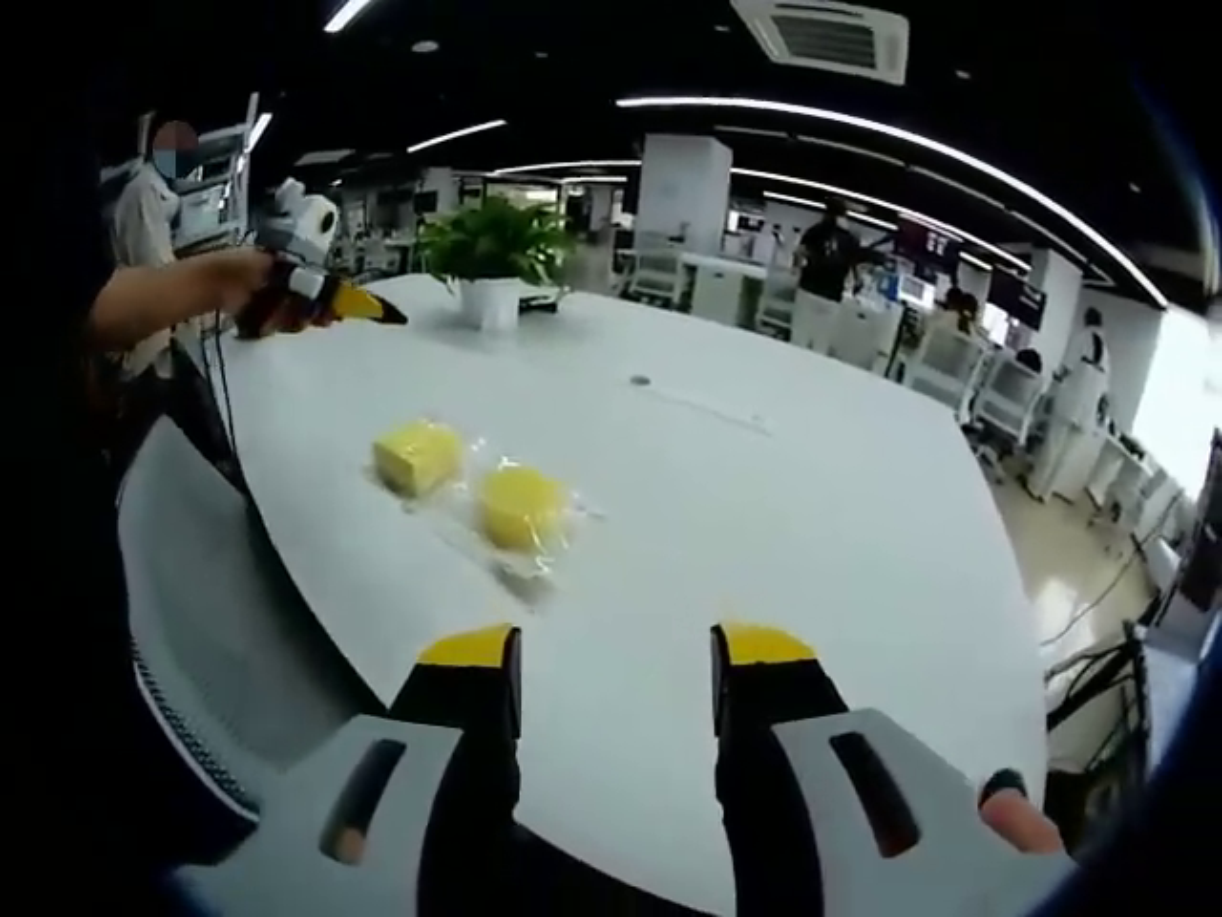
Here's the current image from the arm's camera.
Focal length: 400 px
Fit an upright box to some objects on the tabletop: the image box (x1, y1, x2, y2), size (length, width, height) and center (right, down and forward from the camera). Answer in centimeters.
- yellow sponge: [479, 466, 565, 554]; [7.6, 6.8, 4.1]; [-8.3, 5.0, 36.2] cm

